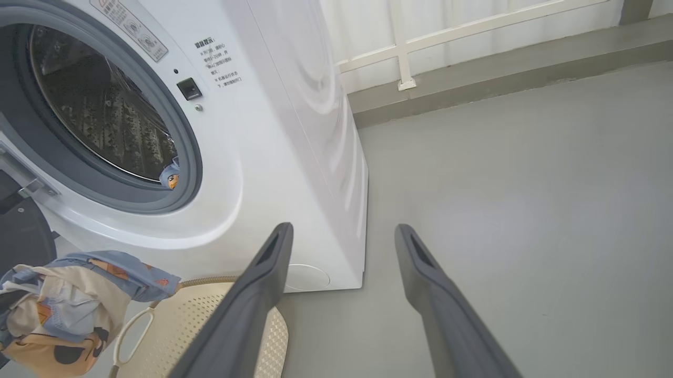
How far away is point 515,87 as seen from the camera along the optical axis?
81.0cm

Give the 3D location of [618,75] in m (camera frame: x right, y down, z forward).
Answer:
(0.834, -0.333, 0.700)

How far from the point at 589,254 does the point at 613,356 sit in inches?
6.49

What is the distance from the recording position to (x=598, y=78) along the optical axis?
0.72m

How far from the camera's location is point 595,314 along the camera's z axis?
36.2 centimetres

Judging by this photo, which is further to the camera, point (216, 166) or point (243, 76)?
point (216, 166)

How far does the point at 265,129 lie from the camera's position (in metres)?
0.28

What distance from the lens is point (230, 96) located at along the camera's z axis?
10.43 inches

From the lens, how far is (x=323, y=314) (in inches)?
20.26

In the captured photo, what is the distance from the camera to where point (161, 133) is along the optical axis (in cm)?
50.4

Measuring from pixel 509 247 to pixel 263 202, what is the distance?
45.7 cm

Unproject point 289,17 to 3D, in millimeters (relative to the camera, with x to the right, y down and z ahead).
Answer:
(-57, -220, 325)

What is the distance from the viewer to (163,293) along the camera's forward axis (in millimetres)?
347

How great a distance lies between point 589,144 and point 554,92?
0.875 feet

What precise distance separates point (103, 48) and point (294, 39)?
21.0cm

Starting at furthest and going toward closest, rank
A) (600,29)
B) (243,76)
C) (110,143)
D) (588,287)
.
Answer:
1. (600,29)
2. (110,143)
3. (588,287)
4. (243,76)

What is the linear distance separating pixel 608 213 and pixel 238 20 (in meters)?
0.67

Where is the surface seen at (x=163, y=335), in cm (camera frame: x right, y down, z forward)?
(-34.2, 29.4, 50.7)

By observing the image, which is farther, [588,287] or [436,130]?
[436,130]

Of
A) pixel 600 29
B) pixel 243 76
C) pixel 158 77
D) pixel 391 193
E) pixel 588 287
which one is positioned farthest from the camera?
pixel 600 29

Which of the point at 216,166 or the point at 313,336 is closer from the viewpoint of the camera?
the point at 216,166

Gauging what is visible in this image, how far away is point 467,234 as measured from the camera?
0.53 metres

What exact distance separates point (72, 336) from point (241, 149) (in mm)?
275
